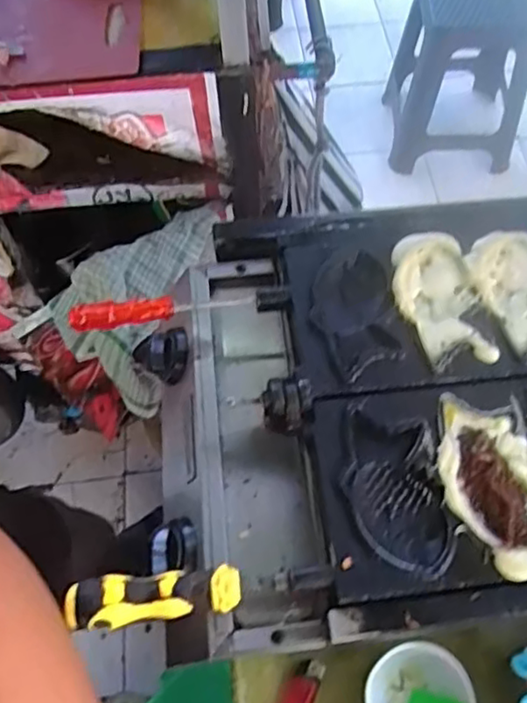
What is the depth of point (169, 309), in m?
0.565
